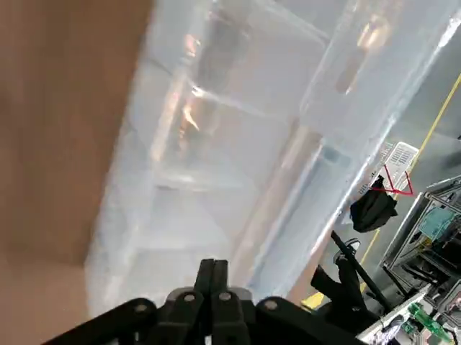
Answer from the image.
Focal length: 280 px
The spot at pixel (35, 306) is 0.0cm above the table.
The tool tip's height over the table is 14.7cm.
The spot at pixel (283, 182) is 9.3cm above the table.
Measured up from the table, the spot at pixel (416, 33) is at 9.8cm.
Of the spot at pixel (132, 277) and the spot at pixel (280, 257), the spot at pixel (132, 277) is lower.
